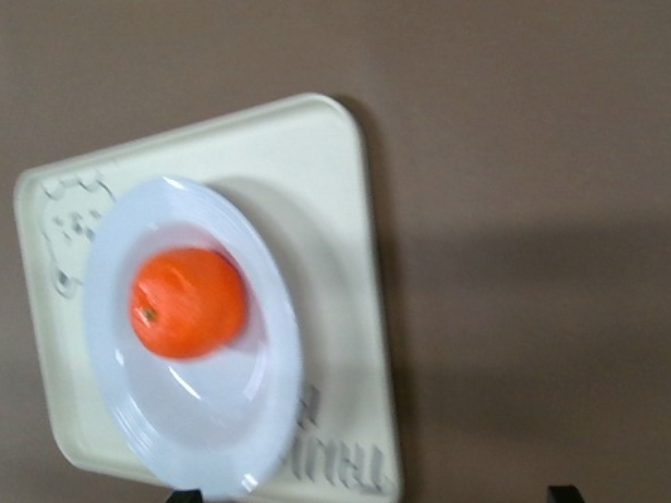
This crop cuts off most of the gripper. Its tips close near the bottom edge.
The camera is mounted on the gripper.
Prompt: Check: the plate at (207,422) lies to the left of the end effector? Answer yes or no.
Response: Yes

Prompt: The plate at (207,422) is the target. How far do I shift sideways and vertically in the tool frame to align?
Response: Left by 5.8 inches, then down by 3.1 inches

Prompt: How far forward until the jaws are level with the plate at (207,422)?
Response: 10.8 inches

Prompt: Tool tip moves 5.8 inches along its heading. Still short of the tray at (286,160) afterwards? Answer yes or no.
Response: Yes

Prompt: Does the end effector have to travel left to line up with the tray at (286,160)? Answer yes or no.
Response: Yes

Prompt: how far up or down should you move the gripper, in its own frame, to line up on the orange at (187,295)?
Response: Up by 1.1 inches

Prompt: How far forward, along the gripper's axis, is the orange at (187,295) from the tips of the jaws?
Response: 8.0 inches

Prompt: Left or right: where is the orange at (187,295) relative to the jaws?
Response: Left

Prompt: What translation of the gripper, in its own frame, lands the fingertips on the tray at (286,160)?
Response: Left by 2.8 inches, then up by 4.5 inches, then forward by 8.9 inches

